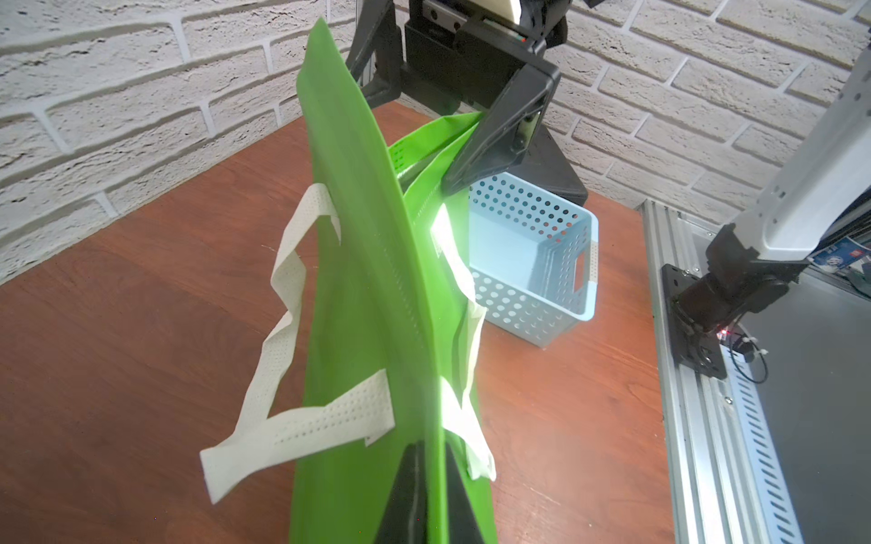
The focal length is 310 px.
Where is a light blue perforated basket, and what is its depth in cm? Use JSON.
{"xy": [530, 231], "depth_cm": 51.3}
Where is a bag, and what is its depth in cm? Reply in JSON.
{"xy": [397, 486], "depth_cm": 7.4}
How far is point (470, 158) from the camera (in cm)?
17.5
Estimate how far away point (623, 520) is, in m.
0.295
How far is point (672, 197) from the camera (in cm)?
67.9
